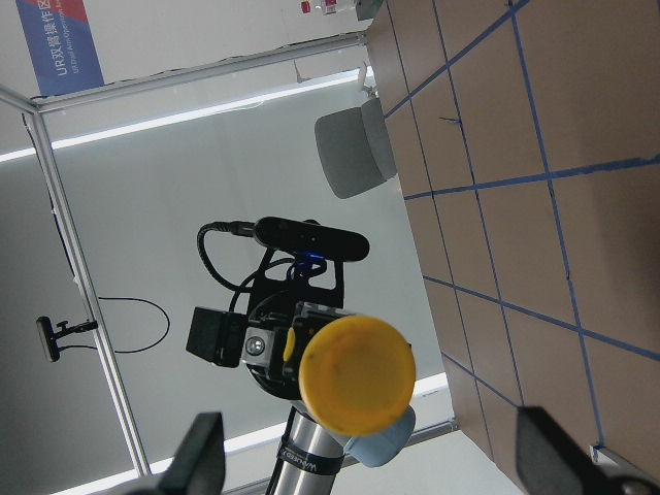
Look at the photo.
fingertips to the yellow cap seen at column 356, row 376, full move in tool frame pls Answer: Left by 0.4 cm; up by 1.5 cm; back by 0.1 cm.
